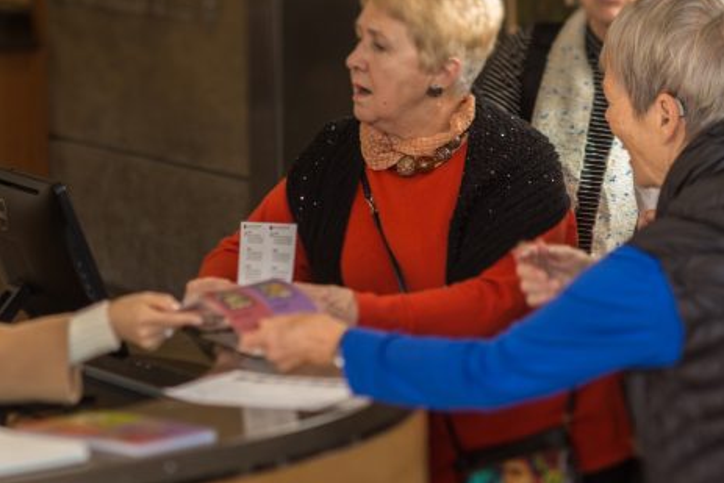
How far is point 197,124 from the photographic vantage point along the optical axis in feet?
33.8

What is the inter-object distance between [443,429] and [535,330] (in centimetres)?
78

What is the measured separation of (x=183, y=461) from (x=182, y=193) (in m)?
7.10

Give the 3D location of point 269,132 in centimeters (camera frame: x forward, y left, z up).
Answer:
(989, 41, 49)

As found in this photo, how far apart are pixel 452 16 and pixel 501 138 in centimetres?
28

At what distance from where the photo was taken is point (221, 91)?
10.1 meters

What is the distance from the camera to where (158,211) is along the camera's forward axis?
10.6 meters

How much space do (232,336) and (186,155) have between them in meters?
6.19

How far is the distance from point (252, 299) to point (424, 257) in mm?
529

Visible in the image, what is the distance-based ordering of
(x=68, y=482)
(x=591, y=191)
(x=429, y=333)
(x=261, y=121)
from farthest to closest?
(x=261, y=121), (x=591, y=191), (x=429, y=333), (x=68, y=482)

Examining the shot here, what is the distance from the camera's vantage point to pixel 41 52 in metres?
11.2

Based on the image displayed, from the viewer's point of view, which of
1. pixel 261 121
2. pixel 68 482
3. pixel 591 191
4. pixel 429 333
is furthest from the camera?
pixel 261 121

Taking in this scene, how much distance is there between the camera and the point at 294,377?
4.07 metres

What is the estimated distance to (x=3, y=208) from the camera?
4653 mm

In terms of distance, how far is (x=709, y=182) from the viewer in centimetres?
337

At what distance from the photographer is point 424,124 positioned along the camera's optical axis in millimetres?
4486

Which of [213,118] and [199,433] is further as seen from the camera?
[213,118]

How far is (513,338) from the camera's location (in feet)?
11.3

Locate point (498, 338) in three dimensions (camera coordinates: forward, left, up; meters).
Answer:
(3.51, -0.21, -0.15)

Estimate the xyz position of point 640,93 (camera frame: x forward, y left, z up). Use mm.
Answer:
(3666, -451, 241)

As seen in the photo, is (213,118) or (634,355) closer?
(634,355)

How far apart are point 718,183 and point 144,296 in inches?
42.6

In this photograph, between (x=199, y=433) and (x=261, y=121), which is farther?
(x=261, y=121)
